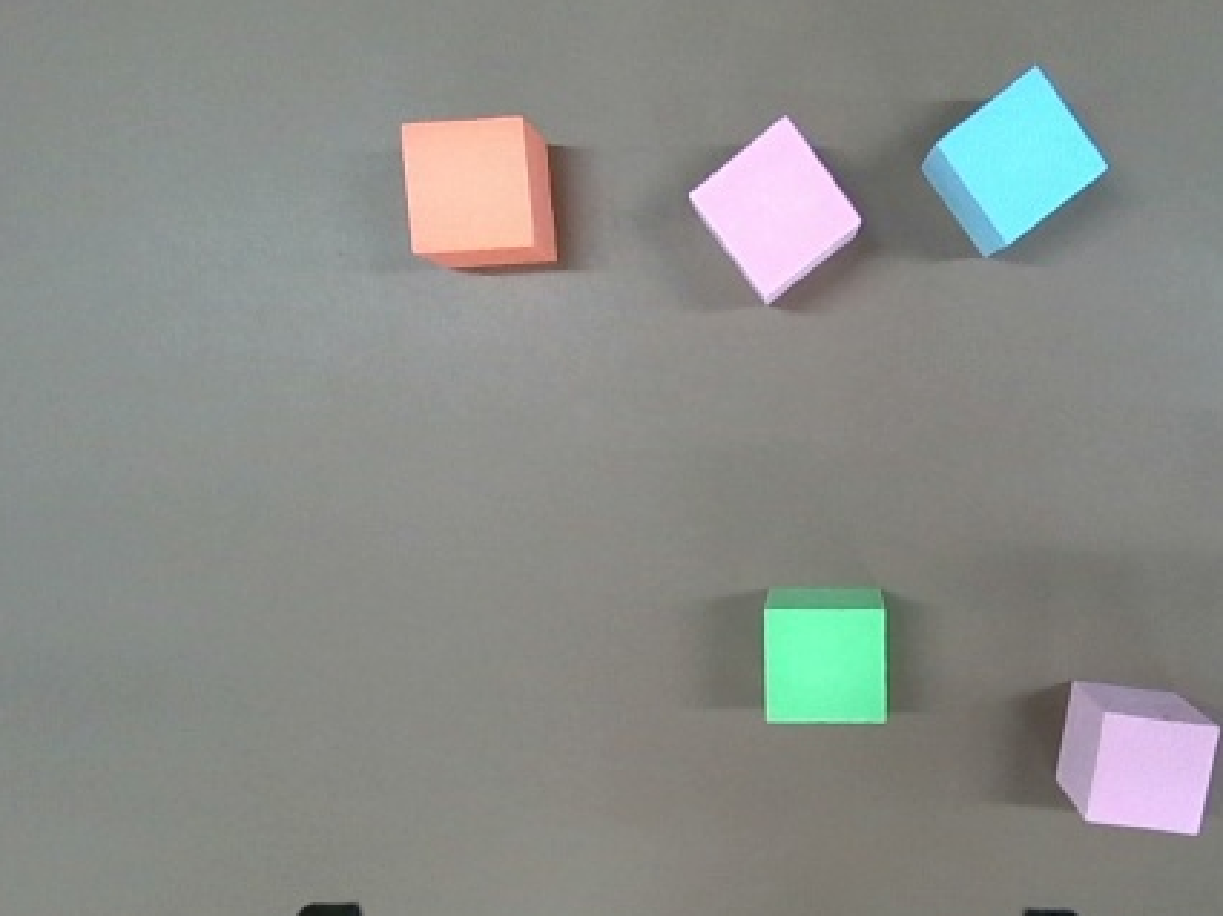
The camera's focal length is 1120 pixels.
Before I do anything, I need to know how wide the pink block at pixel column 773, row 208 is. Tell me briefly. Around 6.1 cm across.
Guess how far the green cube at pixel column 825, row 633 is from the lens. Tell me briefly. About 56.6 cm from the camera.
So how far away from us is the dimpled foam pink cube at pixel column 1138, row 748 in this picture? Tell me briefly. Close to 56.8 cm.
